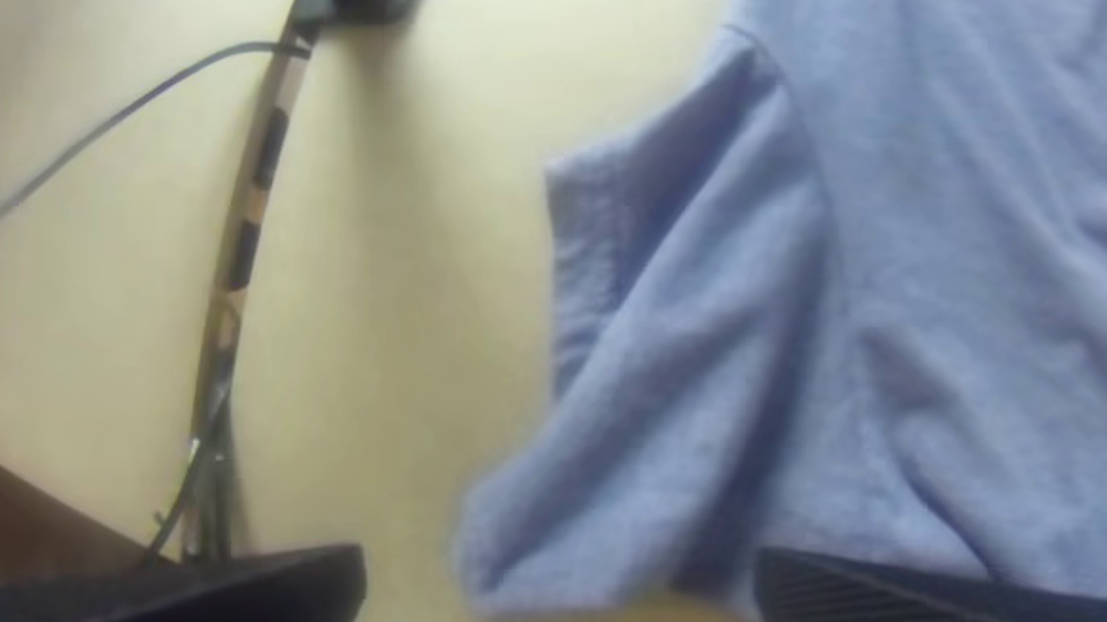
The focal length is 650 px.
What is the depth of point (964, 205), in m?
0.194
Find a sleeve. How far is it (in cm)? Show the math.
Pixel: (617, 511)
Endpoints: (555, 308), (804, 372)
Size in pixels = √((804 - 555)² + (372 - 308)²) = 257 px
Real size ≈ 8.4 cm
Distance from the camera = focal length × real size / size in pixels = 650 × 8.4 / 257 = 21.2 cm
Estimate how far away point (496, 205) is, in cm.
21.4
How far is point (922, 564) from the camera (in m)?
0.195
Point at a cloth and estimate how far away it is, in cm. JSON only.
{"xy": [977, 320], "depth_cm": 19.6}
